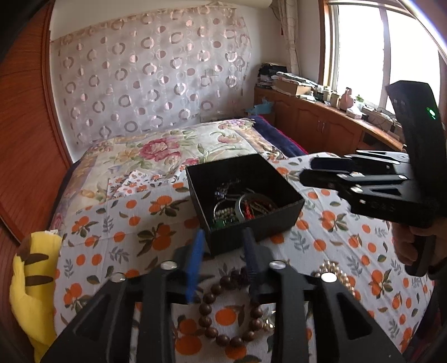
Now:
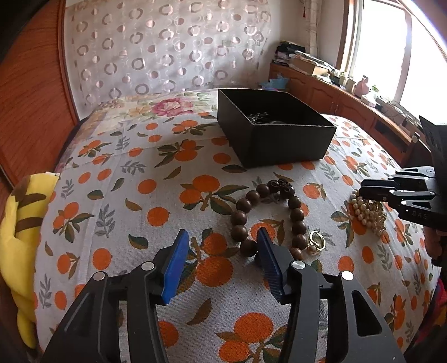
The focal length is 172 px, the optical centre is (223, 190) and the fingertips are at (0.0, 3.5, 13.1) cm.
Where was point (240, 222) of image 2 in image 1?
[205, 313]
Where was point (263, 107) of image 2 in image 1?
[234, 174]
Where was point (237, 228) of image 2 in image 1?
[202, 319]
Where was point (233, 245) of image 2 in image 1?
[202, 328]
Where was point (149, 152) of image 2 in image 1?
[131, 238]
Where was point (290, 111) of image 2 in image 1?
[261, 176]
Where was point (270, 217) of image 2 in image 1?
[232, 303]
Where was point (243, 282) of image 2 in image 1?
[208, 355]
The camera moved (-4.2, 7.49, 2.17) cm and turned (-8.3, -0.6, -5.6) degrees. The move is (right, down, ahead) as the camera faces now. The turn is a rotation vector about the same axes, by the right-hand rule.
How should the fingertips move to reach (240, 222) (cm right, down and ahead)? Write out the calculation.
Same point in image 1: (205, 313)
Lens distortion: too large to triangulate
Depth: about 13.9 cm
Right of the camera = (x - centre x) * depth / focal length = (240 - 223) * 13.9 / 172 = 1.4 cm
Down from the camera = (y - centre y) * depth / focal length = (222 - 190) * 13.9 / 172 = 2.6 cm
Offset = (right, down, depth) - fingertips = (1.4, 2.6, 13.9) - (0.0, 3.5, 13.1) = (1.4, -0.9, 0.8) cm
Would the fingertips close on that exact spot? maybe
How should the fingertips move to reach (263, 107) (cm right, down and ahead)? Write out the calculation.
Same point in image 1: (234, 174)
Lens distortion: too large to triangulate
Depth: about 26.3 cm
Right of the camera: about 6.7 cm
Down from the camera: about -14.0 cm
Offset = (right, down, depth) - fingertips = (6.7, -14.0, 26.3) - (0.0, 3.5, 13.1) = (6.7, -17.5, 13.2) cm
Would the fingertips close on that exact spot? no
